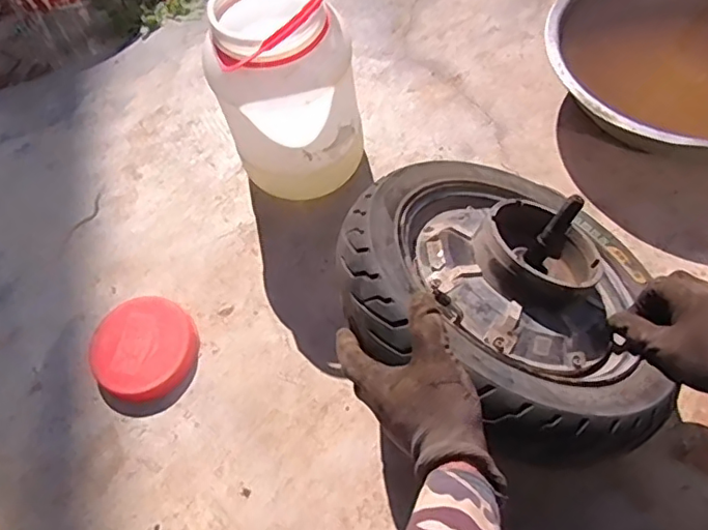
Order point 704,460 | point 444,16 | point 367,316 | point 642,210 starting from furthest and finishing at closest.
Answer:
point 444,16, point 642,210, point 704,460, point 367,316

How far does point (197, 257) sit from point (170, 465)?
0.27 m

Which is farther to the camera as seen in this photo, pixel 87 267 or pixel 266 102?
pixel 87 267

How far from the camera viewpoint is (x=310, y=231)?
0.83m

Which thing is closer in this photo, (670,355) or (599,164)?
(670,355)

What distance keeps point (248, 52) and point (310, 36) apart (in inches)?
2.76

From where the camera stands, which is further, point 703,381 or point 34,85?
point 34,85

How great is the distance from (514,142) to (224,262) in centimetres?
45.2

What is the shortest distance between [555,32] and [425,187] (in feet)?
1.22

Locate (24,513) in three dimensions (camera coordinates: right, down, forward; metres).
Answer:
(-0.376, 0.285, 0.676)

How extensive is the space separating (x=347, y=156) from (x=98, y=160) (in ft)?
1.32

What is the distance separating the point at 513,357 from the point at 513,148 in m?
0.43

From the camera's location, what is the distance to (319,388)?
0.71 meters

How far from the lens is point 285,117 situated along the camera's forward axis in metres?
0.68

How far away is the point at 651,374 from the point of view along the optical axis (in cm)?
53.7

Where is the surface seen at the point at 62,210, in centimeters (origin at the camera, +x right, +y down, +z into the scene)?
(-42.9, -8.0, 87.3)

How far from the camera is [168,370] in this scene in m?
0.73

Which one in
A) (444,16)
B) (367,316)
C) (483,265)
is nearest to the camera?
(367,316)

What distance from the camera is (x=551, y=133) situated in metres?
0.87

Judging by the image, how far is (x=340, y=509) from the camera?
0.65 meters

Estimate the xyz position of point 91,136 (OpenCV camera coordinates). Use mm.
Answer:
(-418, -206, 944)

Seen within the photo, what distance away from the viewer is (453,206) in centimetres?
67.4

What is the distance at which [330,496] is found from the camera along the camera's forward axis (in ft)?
2.15
